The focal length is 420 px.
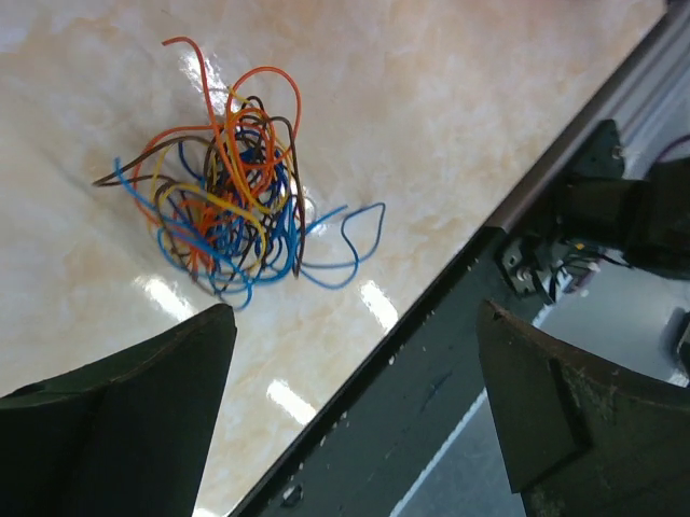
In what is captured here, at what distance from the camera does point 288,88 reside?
236mm

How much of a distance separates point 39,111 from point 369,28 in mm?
181

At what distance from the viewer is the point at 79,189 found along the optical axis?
7.59 inches

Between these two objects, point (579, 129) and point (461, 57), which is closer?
point (461, 57)

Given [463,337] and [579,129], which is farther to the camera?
[579,129]

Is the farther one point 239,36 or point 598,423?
point 239,36

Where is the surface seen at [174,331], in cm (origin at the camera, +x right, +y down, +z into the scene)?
(-4.7, 1.9, 11.2)

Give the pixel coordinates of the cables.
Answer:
(226, 210)

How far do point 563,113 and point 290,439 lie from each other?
36.1cm

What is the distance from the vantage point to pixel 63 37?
0.178m

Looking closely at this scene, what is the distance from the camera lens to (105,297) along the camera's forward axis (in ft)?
0.685

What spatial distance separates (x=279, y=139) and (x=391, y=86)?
0.287 ft

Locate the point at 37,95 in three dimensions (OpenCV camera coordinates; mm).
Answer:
(-133, -70, 177)

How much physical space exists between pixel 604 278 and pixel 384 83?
1.229ft

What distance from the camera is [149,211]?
21.1cm

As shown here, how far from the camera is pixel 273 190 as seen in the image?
0.230 meters

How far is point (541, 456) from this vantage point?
0.095 meters

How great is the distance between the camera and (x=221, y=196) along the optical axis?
21.5cm
